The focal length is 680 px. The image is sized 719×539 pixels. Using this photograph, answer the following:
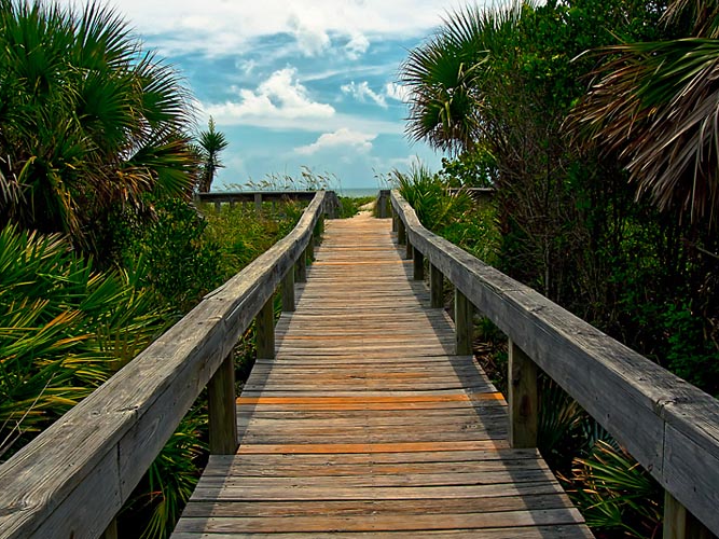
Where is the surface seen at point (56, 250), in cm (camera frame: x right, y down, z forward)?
(-260, -16, 587)

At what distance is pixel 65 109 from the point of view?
7.29 metres

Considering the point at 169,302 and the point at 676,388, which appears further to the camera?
the point at 169,302

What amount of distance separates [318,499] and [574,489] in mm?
1895

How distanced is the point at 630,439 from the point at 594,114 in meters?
3.23

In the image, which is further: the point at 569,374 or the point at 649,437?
the point at 569,374

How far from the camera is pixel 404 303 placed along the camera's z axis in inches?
291

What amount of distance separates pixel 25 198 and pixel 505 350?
16.0 ft

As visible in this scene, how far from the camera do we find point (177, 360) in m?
2.55

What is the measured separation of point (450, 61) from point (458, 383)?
988 cm

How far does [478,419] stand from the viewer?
3969mm

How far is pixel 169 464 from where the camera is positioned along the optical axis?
14.0 feet

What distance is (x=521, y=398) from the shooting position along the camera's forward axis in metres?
3.45

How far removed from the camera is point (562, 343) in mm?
2665

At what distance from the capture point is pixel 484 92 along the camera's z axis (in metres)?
7.78

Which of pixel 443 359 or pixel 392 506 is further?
pixel 443 359

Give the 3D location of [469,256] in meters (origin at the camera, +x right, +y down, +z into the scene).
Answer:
(0.83, -0.10, 5.09)

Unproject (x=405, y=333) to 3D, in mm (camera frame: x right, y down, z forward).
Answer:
(418, 578, 6103)

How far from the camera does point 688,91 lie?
378cm

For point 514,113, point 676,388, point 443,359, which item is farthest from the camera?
point 514,113

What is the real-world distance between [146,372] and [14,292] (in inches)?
107

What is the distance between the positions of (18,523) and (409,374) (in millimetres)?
3717

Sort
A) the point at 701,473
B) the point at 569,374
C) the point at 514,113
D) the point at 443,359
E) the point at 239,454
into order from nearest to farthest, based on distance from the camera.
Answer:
the point at 701,473, the point at 569,374, the point at 239,454, the point at 443,359, the point at 514,113
